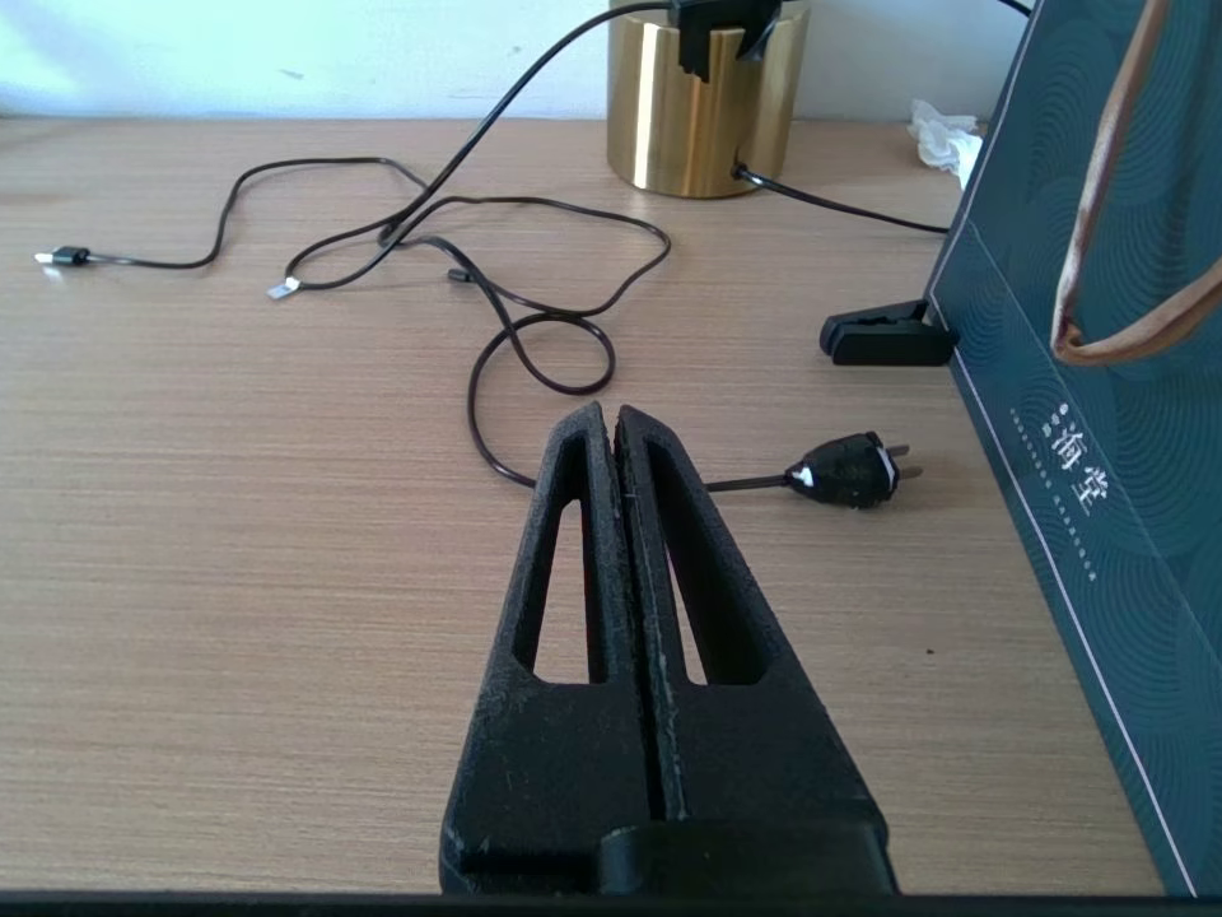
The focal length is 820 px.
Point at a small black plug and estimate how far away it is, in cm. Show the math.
Position in the image: (847, 473)
Edge pixels: (835, 439), (869, 507)
Apparent span = √((869 − 835)² + (507 − 439)²) = 76 px
True span ≈ 3.1 cm
Distance from the camera = focal length × true span / apparent span = 820 × 3.1 / 76 = 33.4 cm
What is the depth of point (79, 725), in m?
0.284
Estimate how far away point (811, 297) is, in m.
0.443
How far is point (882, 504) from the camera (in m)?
0.348
